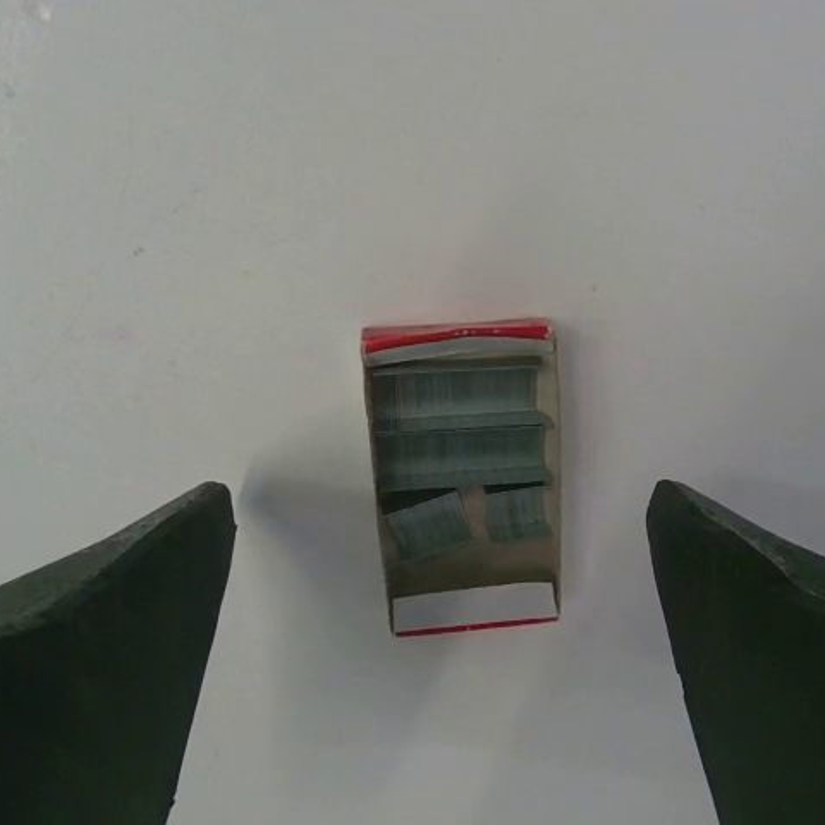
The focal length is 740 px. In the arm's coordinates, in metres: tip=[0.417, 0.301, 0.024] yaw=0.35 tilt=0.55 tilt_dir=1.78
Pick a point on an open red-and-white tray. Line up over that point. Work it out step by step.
Open red-and-white tray: at (464, 499)
Going straight down, the gripper lands at: (437, 490)
Gap right in the picture ≈ 0.005 m
Gap up in the picture ≈ -0.003 m
Picture right, in the arm's axes = (cos(yaw), sin(yaw)) = (cos(0.35), sin(0.35)) = (0.939, 0.343)
Picture up, in the arm's axes = (-sin(yaw), cos(yaw)) = (-0.343, 0.939)
Move = gap right × picture right + gap up × picture up = 0.005 × (0.939, 0.343) + (-0.003) × (-0.343, 0.939) = (0.006, -0.001) m
Target = tip + move = (0.417, 0.301) + (0.006, -0.001) = (0.423, 0.300) m
Distance to move = √(0.006² + (-0.001)²) = 0.006 m
Lined up already (within 0.02 m)? 0.006 < 0.02, so yes
